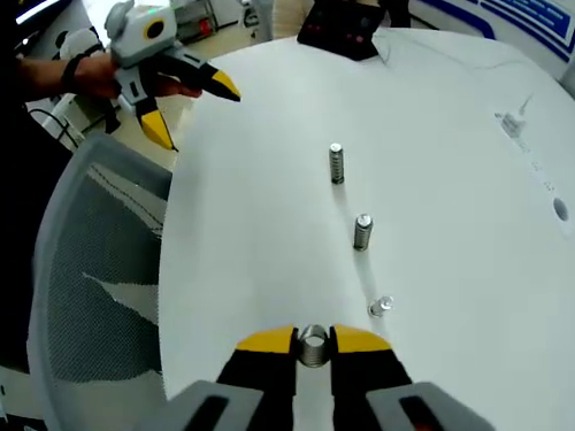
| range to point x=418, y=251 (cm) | 23 |
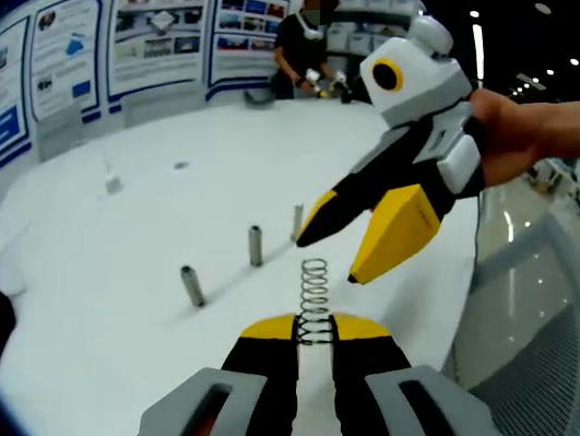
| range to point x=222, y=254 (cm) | 29 |
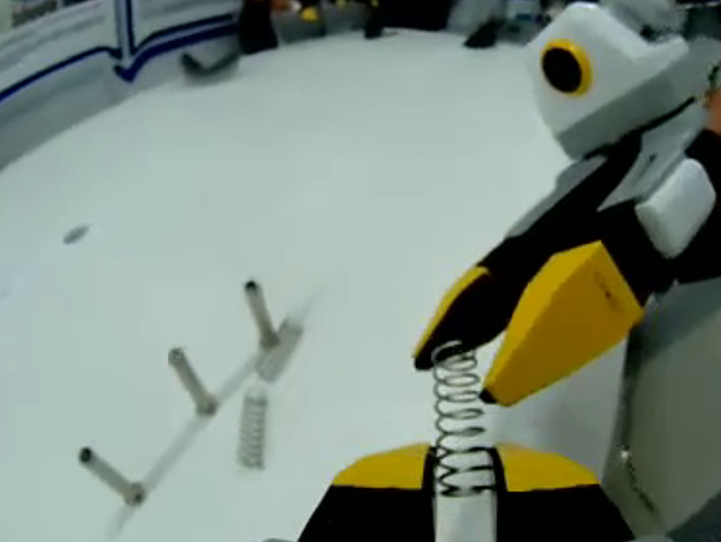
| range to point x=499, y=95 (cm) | 79 |
